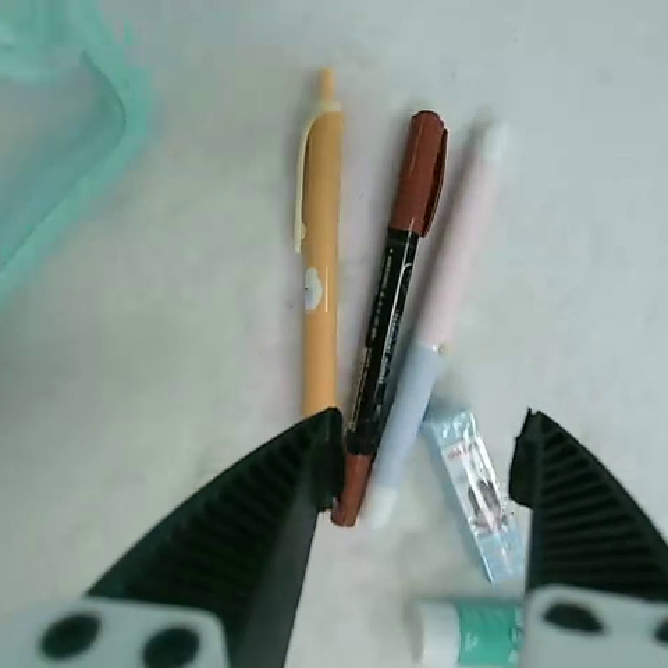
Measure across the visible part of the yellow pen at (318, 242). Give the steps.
Physical size: about 1.4 cm
Edges: (296, 242), (338, 243)
Apparent size = sqrt((338 - 296)^2 + (243 - 242)^2) = 42 px
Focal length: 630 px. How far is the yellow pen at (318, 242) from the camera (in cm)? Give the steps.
Depth = focal length * physical size / apparent size = 630 * 1.4 / 42 = 21.0 cm
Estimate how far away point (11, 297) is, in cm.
20.0
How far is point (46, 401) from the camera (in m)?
0.202
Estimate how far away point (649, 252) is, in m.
0.229
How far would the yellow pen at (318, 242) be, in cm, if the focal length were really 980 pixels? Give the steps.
Depth = focal length * physical size / apparent size = 980 * 1.4 / 42 = 32.7 cm
